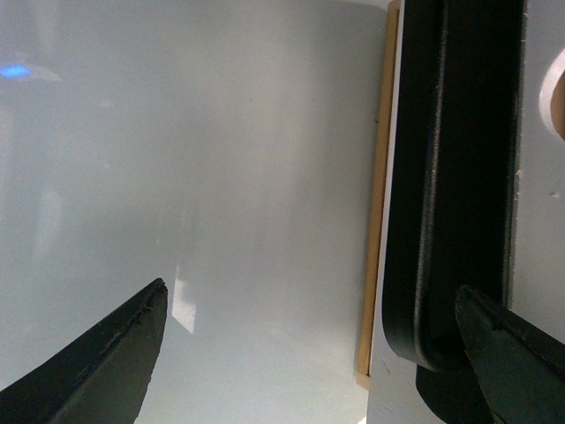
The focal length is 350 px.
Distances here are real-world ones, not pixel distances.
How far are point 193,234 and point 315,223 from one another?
9.9 cm

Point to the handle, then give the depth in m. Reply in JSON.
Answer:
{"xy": [442, 176], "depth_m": 0.103}

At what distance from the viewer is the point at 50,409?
58 millimetres

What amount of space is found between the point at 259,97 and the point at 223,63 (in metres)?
0.034

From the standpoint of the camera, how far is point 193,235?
231 mm

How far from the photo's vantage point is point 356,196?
1.002 feet

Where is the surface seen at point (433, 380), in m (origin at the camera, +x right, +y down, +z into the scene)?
(0.052, 0.057, 0.121)

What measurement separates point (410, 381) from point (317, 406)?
0.593 ft

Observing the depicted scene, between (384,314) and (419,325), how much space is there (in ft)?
0.040

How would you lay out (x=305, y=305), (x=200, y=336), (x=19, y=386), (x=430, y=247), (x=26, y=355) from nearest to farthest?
(x=19, y=386) → (x=430, y=247) → (x=26, y=355) → (x=200, y=336) → (x=305, y=305)

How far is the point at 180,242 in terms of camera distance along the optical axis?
227 millimetres

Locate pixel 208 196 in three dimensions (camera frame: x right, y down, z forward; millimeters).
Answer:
(-50, -13, 236)

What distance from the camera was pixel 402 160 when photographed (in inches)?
4.29

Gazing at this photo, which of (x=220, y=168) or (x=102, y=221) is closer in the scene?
(x=102, y=221)

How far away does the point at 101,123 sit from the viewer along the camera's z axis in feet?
0.665

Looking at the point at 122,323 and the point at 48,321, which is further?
the point at 48,321

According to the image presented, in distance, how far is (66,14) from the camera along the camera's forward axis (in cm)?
19.4

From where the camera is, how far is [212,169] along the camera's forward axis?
0.237 m
